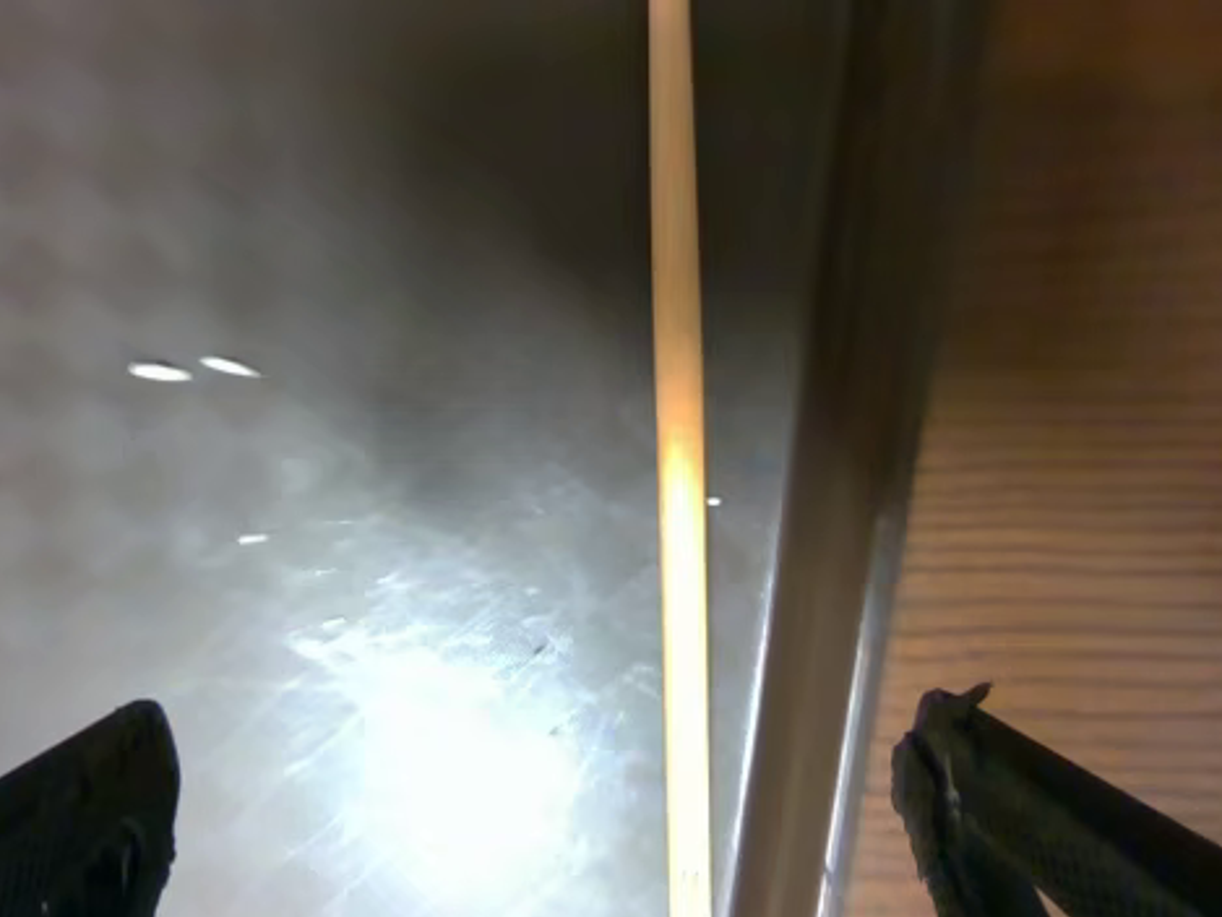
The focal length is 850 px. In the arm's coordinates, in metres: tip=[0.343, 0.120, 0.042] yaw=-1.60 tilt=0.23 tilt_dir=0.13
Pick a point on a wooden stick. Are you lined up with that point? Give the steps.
Wooden stick: at (678, 381)
Spot straight below the gripper: (535, 611)
Error right in the picture ≈ 0.022 m
Error up in the picture ≈ 0.040 m
Picture right, in the arm's axes = (cos(yaw), sin(yaw)) = (cos(-1.60), sin(-1.60)) = (-0.029, -1.000)
Picture up, in the arm's axes = (-sin(yaw), cos(yaw)) = (1.000, -0.029)
Move = error right · picture right + error up · picture up = 0.022 · (-0.029, -1.000) + 0.040 · (1.000, -0.029) = (0.039, -0.023) m
Target = tip + move = (0.343, 0.120) + (0.039, -0.023) = (0.382, 0.097) m
Length of the move = √(0.039² + (-0.023)²) = 0.045 m
Lined up (within 0.02 m)? 0.045 ≥ 0.02, so no
